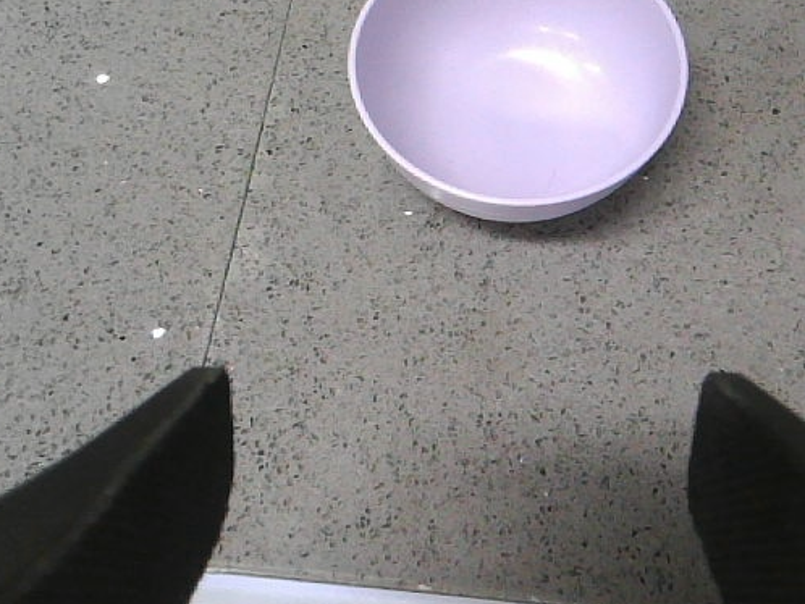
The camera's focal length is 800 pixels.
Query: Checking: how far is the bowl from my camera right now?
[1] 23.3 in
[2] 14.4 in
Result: 2
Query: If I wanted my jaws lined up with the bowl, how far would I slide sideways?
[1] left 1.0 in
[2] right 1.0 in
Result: 2
